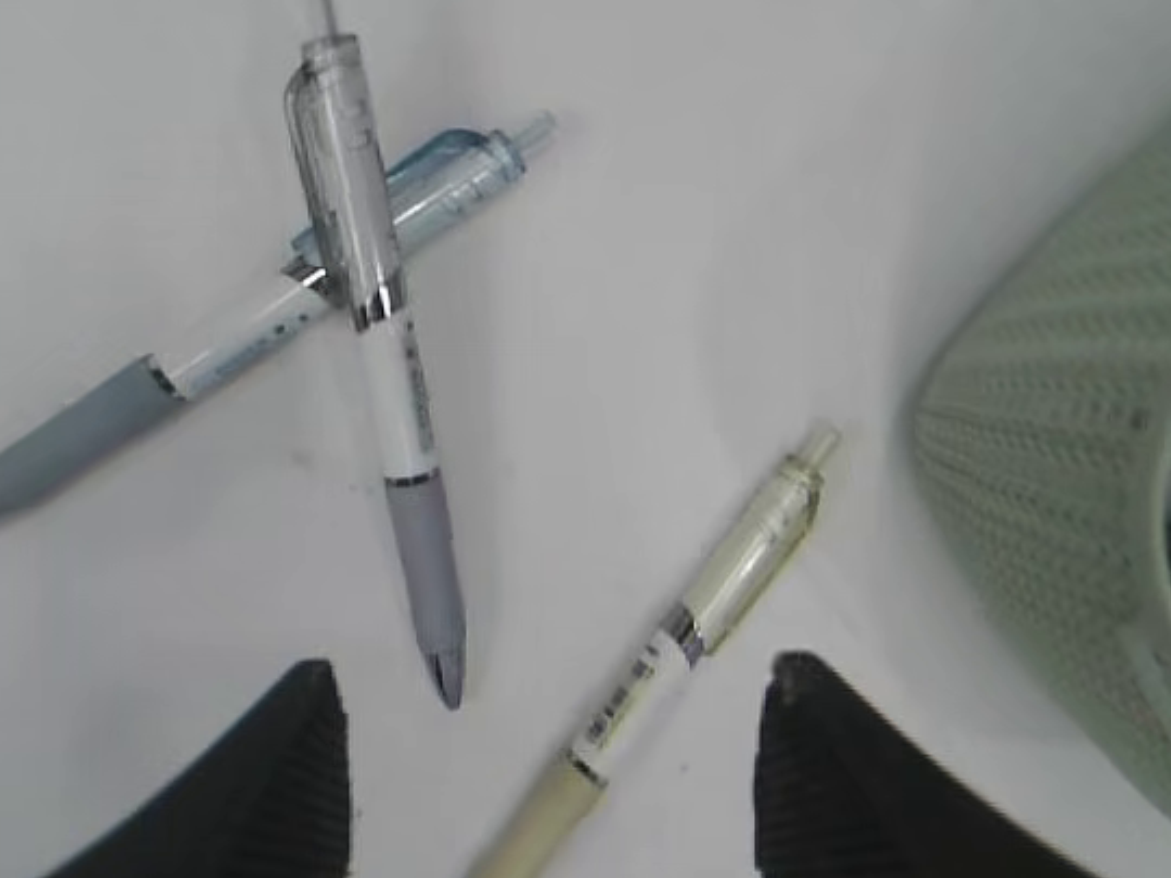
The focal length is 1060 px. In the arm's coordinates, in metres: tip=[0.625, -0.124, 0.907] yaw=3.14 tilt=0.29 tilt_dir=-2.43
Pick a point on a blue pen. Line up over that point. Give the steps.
Blue pen: at (220, 343)
Spot straight below the gripper: (429, 470)
Gap right in the image ≈ -0.039 m
Gap up in the image ≈ 0.026 m
Image right, in the arm's axes = (cos(yaw), sin(yaw)) = (cos(3.14), sin(3.14)) = (-1.000, 0.002)
Image up, in the arm's axes = (-sin(yaw), cos(yaw)) = (-0.002, -1.000)
Move = gap right × image right + gap up × image up = -0.039 × (-1.000, 0.002) + 0.026 × (-0.002, -1.000) = (0.039, -0.026) m
Target = tip + move = (0.625, -0.124) + (0.039, -0.026) = (0.664, -0.150) m
Distance to move = √(0.039² + (-0.026)²) = 0.047 m
Lined up before the move (within 0.02 m)? 0.047 ≥ 0.02, so no
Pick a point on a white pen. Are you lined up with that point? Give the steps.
White pen: at (378, 354)
Spot straight below the gripper: (429, 470)
Gap right in the image ≈ -0.009 m
Gap up in the image ≈ 0.024 m
Image right, in the arm's axes = (cos(yaw), sin(yaw)) = (cos(3.14), sin(3.14)) = (-1.000, 0.002)
Image up, in the arm's axes = (-sin(yaw), cos(yaw)) = (-0.002, -1.000)
Move = gap right × image right + gap up × image up = -0.009 × (-1.000, 0.002) + 0.024 × (-0.002, -1.000) = (0.009, -0.024) m
Target = tip + move = (0.625, -0.124) + (0.009, -0.024) = (0.634, -0.148) m
Distance to move = √(0.009² + (-0.024)²) = 0.026 m
Lined up (within 0.02 m)? 0.026 ≥ 0.02, so no
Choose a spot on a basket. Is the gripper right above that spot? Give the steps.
Basket: at (1098, 508)
Spot straight below the gripper: (429, 470)
Gap right in the image ≈ 0.102 m
Gap up in the image ≈ 0.004 m
Image right, in the arm's axes = (cos(yaw), sin(yaw)) = (cos(3.14), sin(3.14)) = (-1.000, 0.002)
Image up, in the arm's axes = (-sin(yaw), cos(yaw)) = (-0.002, -1.000)
Move = gap right × image right + gap up × image up = 0.102 × (-1.000, 0.002) + 0.004 × (-0.002, -1.000) = (-0.102, -0.004) m
Target = tip + move = (0.625, -0.124) + (-0.102, -0.004) = (0.523, -0.128) m
Distance to move = √((-0.102)² + (-0.004)²) = 0.102 m
Lined up (within 0.02 m)? 0.102 ≥ 0.02, so no
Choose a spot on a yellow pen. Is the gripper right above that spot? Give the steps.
Yellow pen: at (653, 679)
Spot straight below the gripper: (429, 470)
Gap right in the image ≈ 0.049 m
Gap up in the image ≈ -0.052 m
Image right, in the arm's axes = (cos(yaw), sin(yaw)) = (cos(3.14), sin(3.14)) = (-1.000, 0.002)
Image up, in the arm's axes = (-sin(yaw), cos(yaw)) = (-0.002, -1.000)
Move = gap right × image right + gap up × image up = 0.049 × (-1.000, 0.002) + (-0.052) × (-0.002, -1.000) = (-0.049, 0.052) m
Target = tip + move = (0.625, -0.124) + (-0.049, 0.052) = (0.576, -0.072) m
Distance to move = √((-0.049)² + 0.052²) = 0.071 m
Lined up (within 0.02 m)? 0.071 ≥ 0.02, so no
